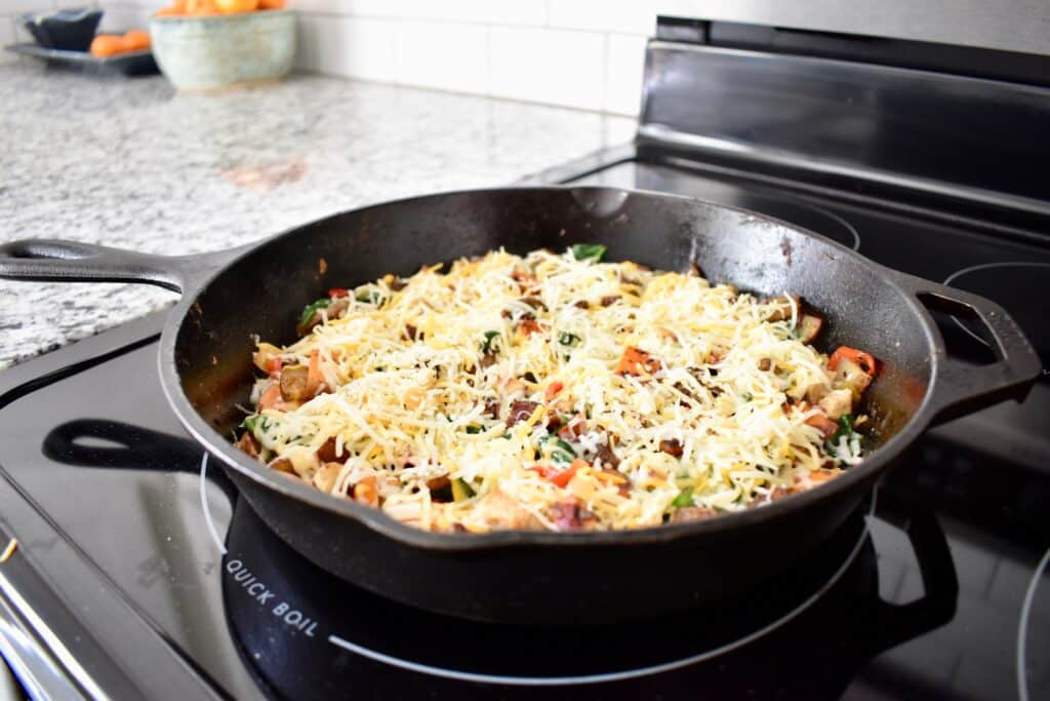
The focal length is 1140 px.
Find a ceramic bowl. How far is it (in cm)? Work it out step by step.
Pixel: (224, 48)
Opposite edges: (154, 52), (294, 43)
Size in pixels = sqrt((294 - 154)^2 + (52 - 43)^2) = 140 px
Actual size ≈ 16.5 cm
Distance from the camera = focal length * actual size / size in pixels = 1140 * 16.5 / 140 = 134.4 cm
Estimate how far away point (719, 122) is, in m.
0.943
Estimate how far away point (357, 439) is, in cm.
59.0
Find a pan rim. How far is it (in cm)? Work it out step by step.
Pixel: (536, 537)
Opposite edges: (179, 417), (930, 400)
Size in pixels = sqrt((930 - 179)^2 + (417 - 400)^2) = 751 px
Actual size ≈ 28.8 cm
Distance from the camera = focal length * actual size / size in pixels = 1140 * 28.8 / 751 = 43.7 cm
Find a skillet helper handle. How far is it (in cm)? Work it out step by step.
Pixel: (966, 376)
Opposite edges: (901, 272), (1002, 400)
Size in pixels = sqrt((1002 - 901)^2 + (400 - 272)^2) = 163 px
Actual size ≈ 7.1 cm
Distance from the camera = focal length * actual size / size in pixels = 1140 * 7.1 / 163 = 49.7 cm
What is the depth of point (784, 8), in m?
0.842
